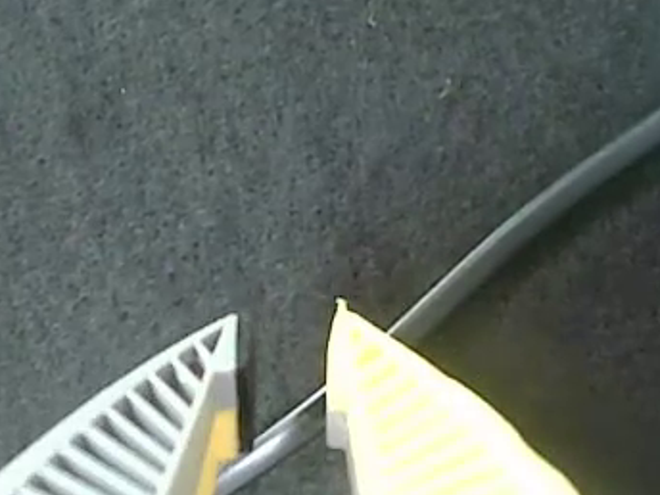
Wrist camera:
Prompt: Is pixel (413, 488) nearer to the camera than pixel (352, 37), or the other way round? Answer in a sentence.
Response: Pixel (413, 488) is closer to the camera.

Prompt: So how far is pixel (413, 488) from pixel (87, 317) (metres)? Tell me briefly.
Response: Straight line: 0.082 m.

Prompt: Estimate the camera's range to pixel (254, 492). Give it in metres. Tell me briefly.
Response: About 0.144 m.

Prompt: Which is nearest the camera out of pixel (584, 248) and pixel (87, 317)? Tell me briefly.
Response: Going with pixel (584, 248).

